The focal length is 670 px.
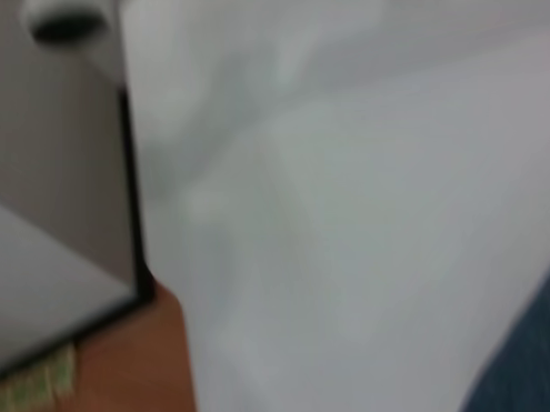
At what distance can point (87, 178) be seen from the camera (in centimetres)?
146.4

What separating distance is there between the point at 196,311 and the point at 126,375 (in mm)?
1043

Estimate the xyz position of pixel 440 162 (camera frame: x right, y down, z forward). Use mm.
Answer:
(93, -24, 383)

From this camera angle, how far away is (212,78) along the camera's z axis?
1.730 ft

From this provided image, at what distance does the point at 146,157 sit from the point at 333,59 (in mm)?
165

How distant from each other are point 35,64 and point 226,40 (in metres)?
1.07

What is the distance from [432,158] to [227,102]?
179 millimetres

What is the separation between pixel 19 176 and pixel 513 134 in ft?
3.53

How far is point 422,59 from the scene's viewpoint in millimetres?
428

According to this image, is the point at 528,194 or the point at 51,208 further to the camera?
the point at 51,208

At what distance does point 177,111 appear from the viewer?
0.53 metres

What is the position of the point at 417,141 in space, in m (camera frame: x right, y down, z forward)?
(0.083, -0.038, 0.398)

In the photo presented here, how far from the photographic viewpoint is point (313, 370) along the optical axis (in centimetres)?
35.7

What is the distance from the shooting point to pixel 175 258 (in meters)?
0.45

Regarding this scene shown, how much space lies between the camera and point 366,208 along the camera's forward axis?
391mm

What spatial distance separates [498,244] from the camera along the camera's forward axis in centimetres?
34.1

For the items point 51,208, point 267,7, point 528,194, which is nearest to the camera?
point 528,194

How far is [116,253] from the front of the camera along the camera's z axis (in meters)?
1.43

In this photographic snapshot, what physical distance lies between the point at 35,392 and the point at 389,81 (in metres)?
1.31

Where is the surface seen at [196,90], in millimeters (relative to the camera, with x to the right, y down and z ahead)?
(-62, -91, 531)

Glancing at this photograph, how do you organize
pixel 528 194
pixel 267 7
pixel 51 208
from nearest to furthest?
1. pixel 528 194
2. pixel 267 7
3. pixel 51 208

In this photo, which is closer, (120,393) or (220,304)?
(220,304)

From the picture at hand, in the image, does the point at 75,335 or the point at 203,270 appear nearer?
the point at 203,270
